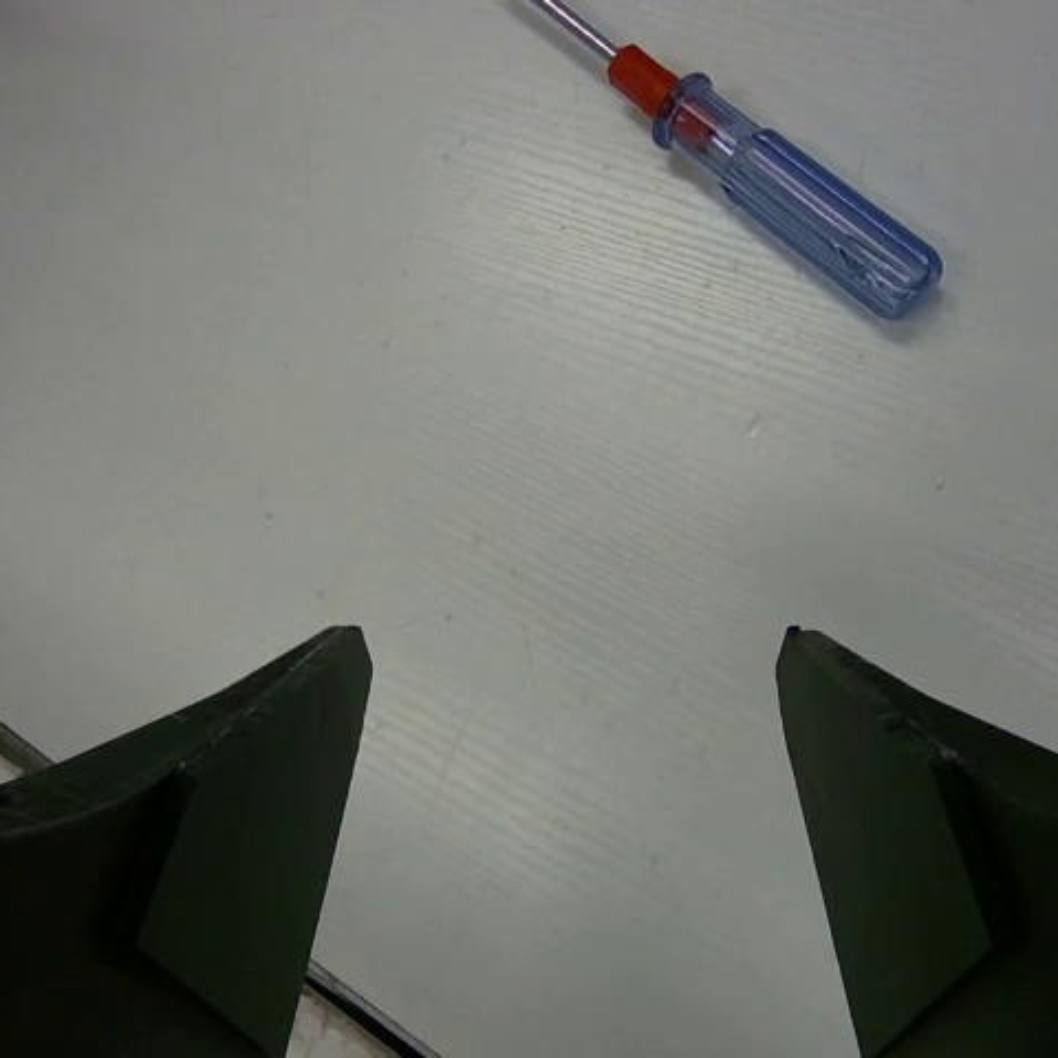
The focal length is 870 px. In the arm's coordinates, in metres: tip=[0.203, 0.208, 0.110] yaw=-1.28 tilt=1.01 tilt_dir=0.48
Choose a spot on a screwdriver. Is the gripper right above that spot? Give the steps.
Screwdriver: pixel (787, 192)
Spot straight below the gripper: (687, 642)
Offset right in the image ≈ 0.034 m
Offset up in the image ≈ 0.125 m
Image right, in the arm's axes = (cos(yaw), sin(yaw)) = (cos(-1.28), sin(-1.28)) = (0.287, -0.958)
Image up, in the arm's axes = (-sin(yaw), cos(yaw)) = (0.958, 0.287)
Move = offset right × image right + offset up × image up = 0.034 × (0.287, -0.958) + 0.125 × (0.958, 0.287) = (0.130, 0.003) m
Goal = tip + move = (0.203, 0.208) + (0.130, 0.003) = (0.333, 0.211) m
Distance to move = √(0.130² + 0.003²) = 0.130 m
Lined up (within 0.02 m)? 0.130 ≥ 0.02, so no
